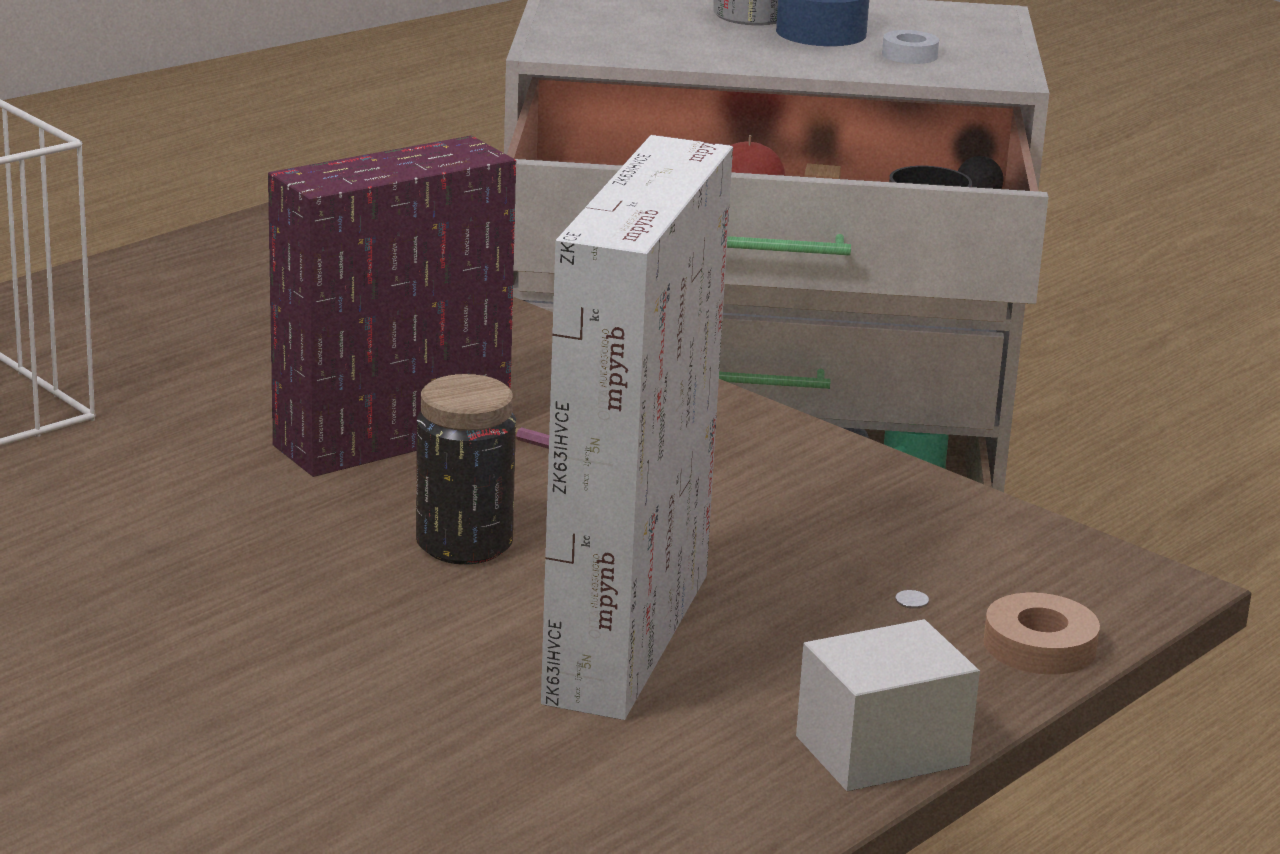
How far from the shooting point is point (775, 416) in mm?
1971

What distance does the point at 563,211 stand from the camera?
2.50m

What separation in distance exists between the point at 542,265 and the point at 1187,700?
0.89 m

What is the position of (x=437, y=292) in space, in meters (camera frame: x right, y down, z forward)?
(-0.142, -0.094, 1.848)

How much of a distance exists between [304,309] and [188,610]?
24.3 cm

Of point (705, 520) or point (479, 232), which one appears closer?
point (705, 520)

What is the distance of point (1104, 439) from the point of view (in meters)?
3.47

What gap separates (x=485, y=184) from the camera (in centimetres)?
183.7

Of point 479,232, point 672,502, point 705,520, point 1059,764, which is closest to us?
point 672,502

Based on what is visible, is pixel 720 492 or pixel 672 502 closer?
pixel 672 502

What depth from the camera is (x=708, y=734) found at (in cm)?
156.0

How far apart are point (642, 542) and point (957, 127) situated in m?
1.33

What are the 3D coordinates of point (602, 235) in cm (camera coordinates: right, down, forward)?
(-2.1, -10.6, 146.3)

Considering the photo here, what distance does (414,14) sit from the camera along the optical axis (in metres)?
5.06

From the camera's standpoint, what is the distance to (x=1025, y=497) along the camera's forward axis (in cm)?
330.3

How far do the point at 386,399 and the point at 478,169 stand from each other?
0.17m

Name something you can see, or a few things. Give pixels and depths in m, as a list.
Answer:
- coin [912, 599]: 1.718 m

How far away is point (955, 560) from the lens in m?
1.77
